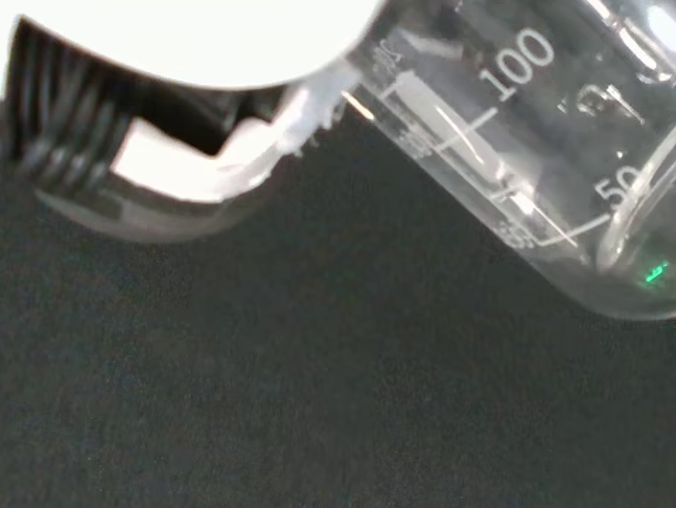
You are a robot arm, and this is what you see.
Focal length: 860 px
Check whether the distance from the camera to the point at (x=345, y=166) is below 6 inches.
Nope
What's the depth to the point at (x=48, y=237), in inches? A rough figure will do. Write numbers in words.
Ten inches
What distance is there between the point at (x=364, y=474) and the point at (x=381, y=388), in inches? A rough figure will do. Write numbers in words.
One inch
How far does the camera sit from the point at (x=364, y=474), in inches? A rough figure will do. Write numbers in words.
Ten inches
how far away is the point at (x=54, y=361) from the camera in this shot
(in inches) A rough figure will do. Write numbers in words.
Ten inches
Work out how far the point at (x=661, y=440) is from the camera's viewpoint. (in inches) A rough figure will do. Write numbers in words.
Ten inches
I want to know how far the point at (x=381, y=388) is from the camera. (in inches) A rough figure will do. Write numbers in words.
Ten inches
